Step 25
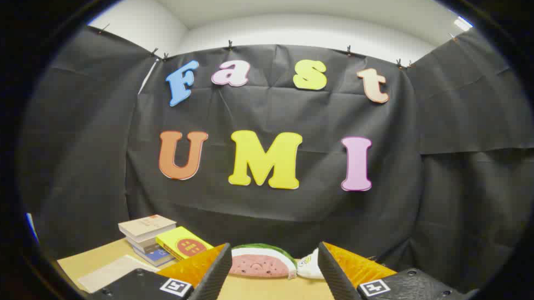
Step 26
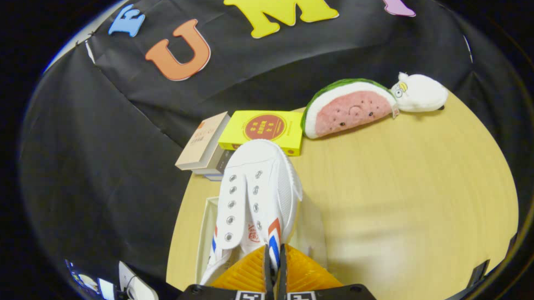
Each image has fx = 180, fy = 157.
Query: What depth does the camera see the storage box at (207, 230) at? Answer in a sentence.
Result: The camera is 0.298 m from the storage box at (207, 230).
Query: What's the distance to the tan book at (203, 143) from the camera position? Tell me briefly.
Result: Close to 0.594 m.
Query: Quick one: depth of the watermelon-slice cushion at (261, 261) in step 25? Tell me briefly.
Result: 0.481 m.
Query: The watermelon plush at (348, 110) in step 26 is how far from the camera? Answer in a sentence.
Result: It's about 0.429 m away.
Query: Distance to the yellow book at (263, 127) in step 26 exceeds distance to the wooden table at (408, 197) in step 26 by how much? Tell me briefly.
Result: 0.279 m more distance.
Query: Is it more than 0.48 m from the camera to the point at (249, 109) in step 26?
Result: Yep
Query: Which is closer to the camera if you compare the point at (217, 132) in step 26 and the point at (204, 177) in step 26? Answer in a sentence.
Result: The closer one is the point at (217, 132) in step 26.
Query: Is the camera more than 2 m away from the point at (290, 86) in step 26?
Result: Nope
